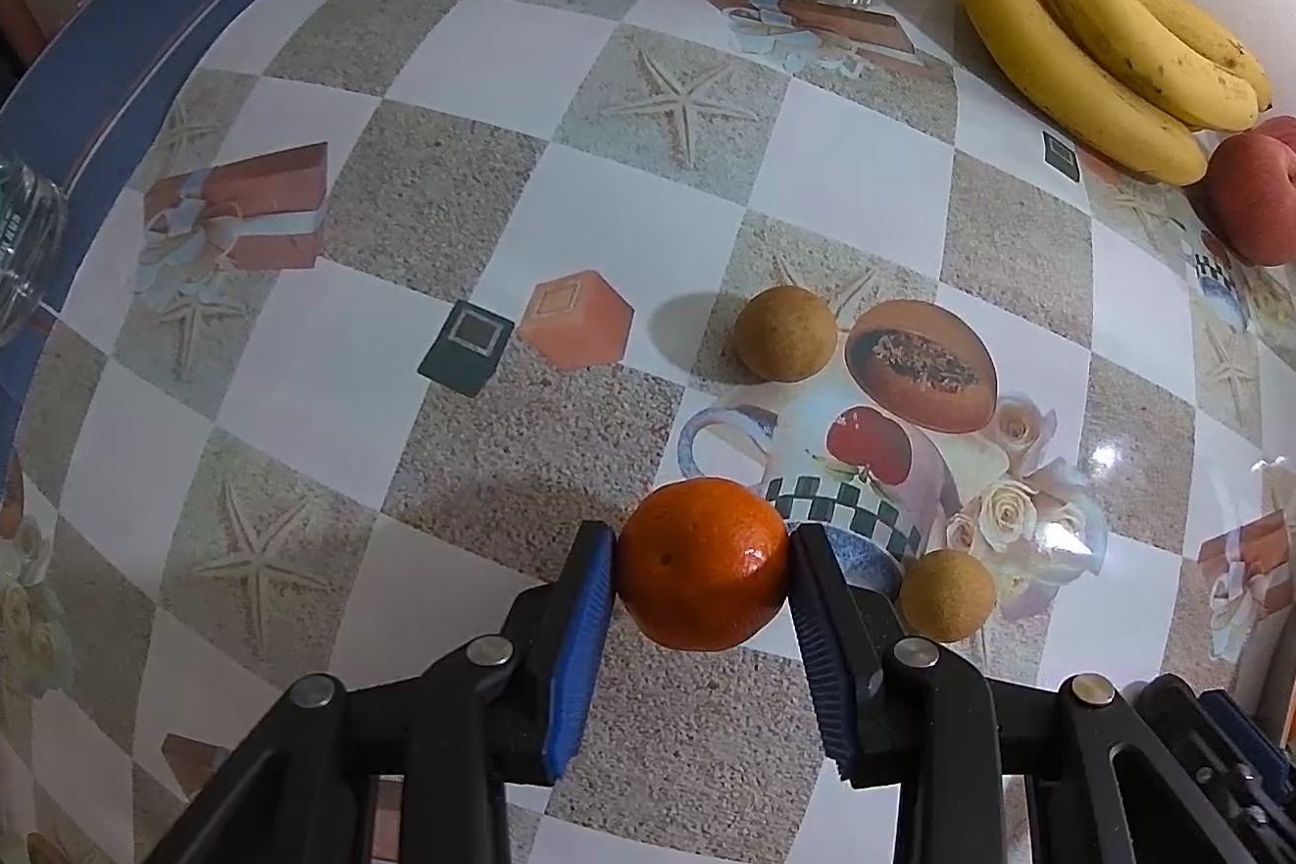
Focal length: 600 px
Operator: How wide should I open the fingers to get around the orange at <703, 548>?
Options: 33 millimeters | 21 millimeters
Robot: 33 millimeters
